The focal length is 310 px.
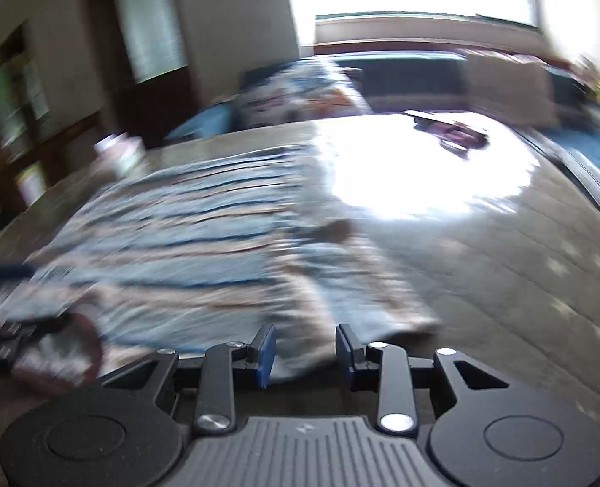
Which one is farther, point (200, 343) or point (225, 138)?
point (225, 138)

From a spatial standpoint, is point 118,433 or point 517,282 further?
point 517,282

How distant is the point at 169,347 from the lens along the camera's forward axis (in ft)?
0.682

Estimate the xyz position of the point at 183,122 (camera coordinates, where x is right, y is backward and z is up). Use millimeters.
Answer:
(-929, -2255, 971)

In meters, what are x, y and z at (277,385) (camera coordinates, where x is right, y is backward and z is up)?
(-0.014, -0.181, -0.088)

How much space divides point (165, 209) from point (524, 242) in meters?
0.434

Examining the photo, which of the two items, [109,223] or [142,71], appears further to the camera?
[142,71]

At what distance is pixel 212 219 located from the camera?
35.2 centimetres

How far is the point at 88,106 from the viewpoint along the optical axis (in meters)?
2.072

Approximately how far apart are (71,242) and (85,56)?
2.554m

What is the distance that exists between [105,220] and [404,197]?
16.92 inches

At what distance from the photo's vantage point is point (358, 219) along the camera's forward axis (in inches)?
12.21

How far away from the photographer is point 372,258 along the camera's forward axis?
26.1 cm

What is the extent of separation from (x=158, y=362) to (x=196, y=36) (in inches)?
91.11

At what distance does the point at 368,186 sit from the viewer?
1.186 feet

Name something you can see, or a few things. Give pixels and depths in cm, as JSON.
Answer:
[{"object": "garment", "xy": [204, 250], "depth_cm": 30.1}]

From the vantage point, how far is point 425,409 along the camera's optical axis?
137mm

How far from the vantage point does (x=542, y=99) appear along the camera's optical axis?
1310 mm
